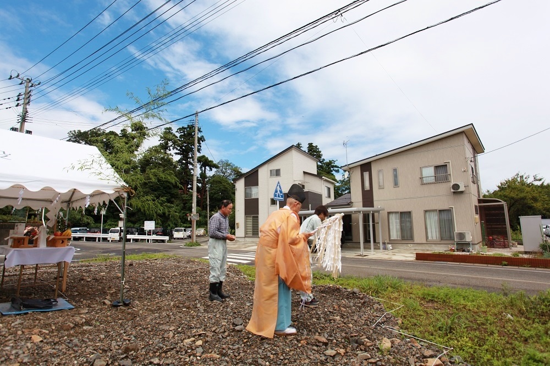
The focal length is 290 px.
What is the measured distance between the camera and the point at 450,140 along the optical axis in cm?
1709

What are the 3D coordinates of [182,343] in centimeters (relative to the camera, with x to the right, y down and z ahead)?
(-105, 183, 335)

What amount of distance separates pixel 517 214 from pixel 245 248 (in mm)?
26719

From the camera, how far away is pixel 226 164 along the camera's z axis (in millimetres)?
57812

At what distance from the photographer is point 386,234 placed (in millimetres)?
18781

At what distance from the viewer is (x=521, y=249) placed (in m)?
16.0

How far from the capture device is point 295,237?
11.7 ft

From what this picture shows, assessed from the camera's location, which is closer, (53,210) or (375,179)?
(53,210)

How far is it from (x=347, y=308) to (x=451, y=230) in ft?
47.7

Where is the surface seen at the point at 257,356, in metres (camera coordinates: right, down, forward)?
(-0.19, 1.83, 3.11)

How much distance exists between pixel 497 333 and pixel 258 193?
25.7m

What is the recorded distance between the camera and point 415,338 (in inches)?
141

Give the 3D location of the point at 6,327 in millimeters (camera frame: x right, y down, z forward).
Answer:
(-3263, 1753, 3578)

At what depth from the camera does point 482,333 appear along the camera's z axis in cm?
351

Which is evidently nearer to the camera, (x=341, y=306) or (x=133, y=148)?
(x=341, y=306)

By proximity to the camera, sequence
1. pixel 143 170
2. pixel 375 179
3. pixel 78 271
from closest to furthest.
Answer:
pixel 78 271, pixel 143 170, pixel 375 179

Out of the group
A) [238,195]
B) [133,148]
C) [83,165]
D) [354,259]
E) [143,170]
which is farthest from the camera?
[238,195]

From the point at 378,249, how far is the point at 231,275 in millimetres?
13032

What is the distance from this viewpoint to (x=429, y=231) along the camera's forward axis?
56.0ft

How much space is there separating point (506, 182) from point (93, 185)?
36356 millimetres

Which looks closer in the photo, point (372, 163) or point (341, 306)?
point (341, 306)

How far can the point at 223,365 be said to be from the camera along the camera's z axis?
2.93 m

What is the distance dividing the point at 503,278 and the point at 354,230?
12.2 meters
